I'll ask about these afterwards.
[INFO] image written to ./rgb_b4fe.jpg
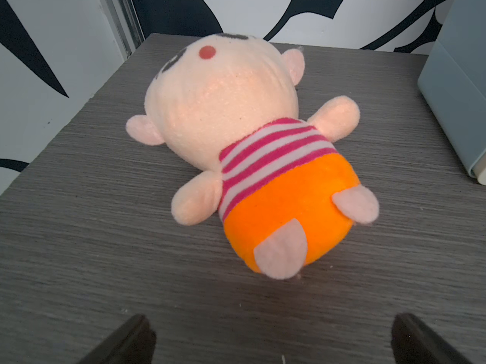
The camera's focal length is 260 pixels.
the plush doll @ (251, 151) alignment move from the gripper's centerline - 8 mm to the left and 37 mm up.
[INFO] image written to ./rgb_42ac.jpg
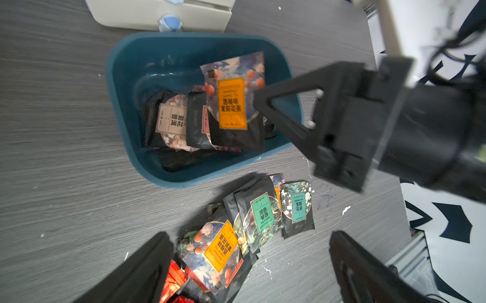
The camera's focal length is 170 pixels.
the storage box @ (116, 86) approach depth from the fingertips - 112 mm.
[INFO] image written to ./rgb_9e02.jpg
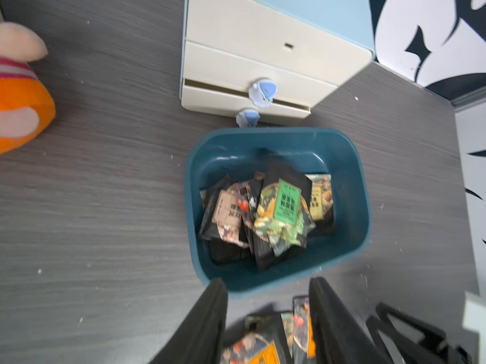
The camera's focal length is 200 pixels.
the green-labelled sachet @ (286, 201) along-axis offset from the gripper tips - 153 mm.
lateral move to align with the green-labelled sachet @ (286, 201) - 30 mm to the right.
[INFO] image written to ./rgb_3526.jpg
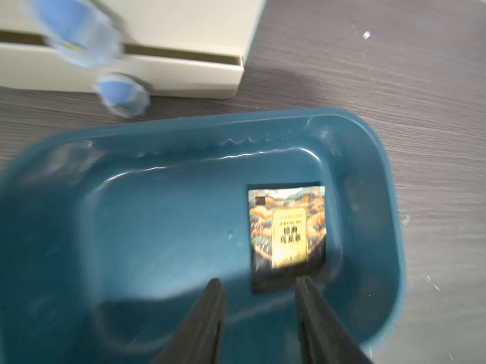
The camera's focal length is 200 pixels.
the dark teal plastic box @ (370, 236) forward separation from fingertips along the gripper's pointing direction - 76 mm.
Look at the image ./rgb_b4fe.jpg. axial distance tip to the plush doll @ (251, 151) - 81 mm.
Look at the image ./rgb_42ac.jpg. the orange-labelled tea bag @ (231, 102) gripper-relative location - 16 mm to the left, 45 mm up and 122 mm forward.
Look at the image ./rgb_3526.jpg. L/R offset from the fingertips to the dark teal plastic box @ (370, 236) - 102 mm to the right.
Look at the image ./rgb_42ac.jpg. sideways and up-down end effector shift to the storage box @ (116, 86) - 128 mm to the left and 62 mm up.
